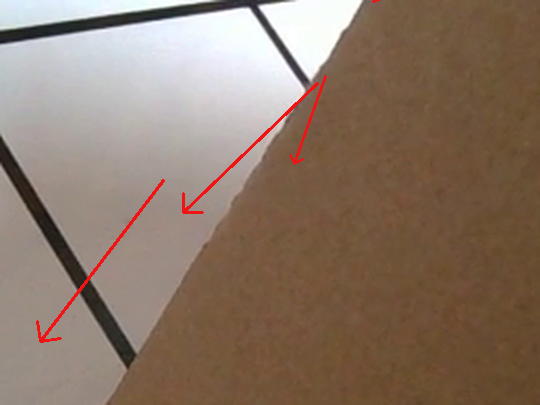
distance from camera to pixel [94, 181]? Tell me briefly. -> From where the picture was taken, pixel [94, 181] is about 0.198 m away.
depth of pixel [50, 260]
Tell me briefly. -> From the viewpoint of this photo, pixel [50, 260] is 0.181 m away.
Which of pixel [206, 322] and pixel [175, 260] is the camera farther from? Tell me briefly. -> Of pixel [206, 322] and pixel [175, 260], the camera is farther from pixel [175, 260].
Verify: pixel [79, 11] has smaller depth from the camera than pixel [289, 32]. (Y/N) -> Y.
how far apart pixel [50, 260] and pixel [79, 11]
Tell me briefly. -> Going straight from pixel [50, 260] to pixel [79, 11] covers 0.078 m.
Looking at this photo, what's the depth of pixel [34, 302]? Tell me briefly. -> Pixel [34, 302] lies at roughly 0.174 m from the camera.
